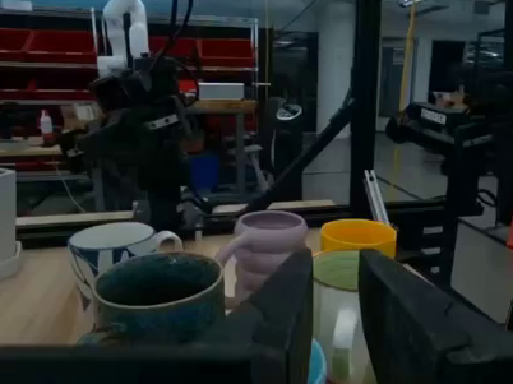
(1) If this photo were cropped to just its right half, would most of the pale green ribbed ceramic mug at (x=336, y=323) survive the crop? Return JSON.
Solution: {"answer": "yes"}
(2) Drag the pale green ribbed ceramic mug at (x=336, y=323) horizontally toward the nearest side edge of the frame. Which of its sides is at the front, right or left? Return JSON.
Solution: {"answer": "right"}
